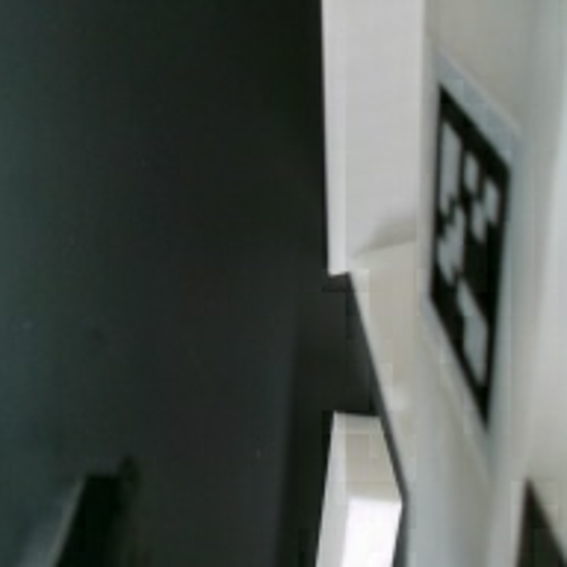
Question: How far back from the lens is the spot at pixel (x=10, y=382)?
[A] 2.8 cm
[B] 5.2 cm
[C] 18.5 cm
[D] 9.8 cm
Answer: [C] 18.5 cm

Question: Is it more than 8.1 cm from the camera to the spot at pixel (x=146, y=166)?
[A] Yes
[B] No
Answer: [A] Yes

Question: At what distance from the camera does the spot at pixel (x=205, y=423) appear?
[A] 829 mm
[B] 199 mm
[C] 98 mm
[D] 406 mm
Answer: [B] 199 mm

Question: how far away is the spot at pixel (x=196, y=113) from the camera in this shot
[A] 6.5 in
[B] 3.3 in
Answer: [A] 6.5 in

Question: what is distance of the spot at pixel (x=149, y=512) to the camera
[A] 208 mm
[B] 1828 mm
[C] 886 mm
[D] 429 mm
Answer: [A] 208 mm

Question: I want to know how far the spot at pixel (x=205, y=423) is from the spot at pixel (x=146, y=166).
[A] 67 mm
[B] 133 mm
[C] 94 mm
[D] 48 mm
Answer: [A] 67 mm

